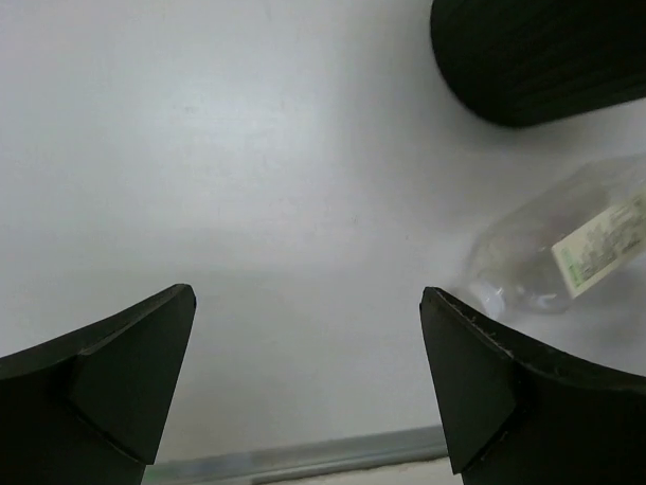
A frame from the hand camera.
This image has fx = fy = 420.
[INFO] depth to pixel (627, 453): 5.2 centimetres
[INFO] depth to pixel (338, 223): 37.5 centimetres
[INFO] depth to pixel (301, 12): 36.4 centimetres
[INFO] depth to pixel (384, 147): 38.6 centimetres
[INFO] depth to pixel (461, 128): 40.7 centimetres
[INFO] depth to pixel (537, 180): 43.1 centimetres
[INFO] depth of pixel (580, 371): 7.3 centimetres
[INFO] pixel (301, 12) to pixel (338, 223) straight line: 18.8 centimetres
